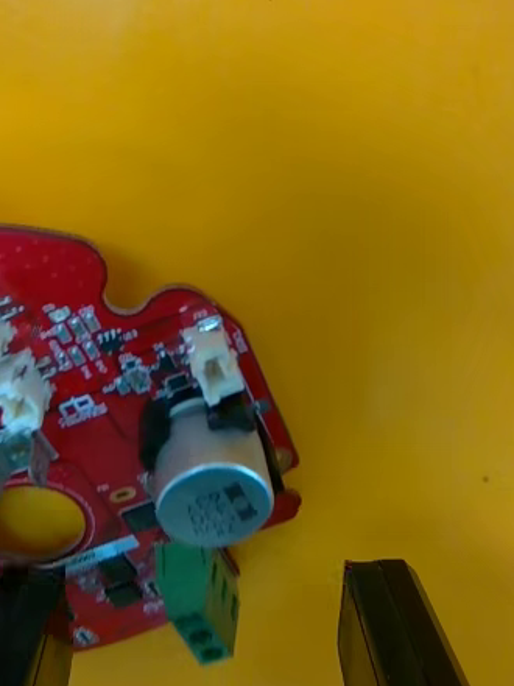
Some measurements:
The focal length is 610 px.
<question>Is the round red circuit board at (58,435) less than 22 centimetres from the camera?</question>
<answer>yes</answer>
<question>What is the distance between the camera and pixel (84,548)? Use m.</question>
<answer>0.107</answer>
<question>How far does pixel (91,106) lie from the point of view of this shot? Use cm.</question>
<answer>8.1</answer>
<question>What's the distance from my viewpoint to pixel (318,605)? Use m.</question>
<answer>0.127</answer>
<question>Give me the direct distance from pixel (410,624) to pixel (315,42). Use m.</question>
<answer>0.083</answer>
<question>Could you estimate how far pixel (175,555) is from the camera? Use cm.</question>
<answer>10.6</answer>
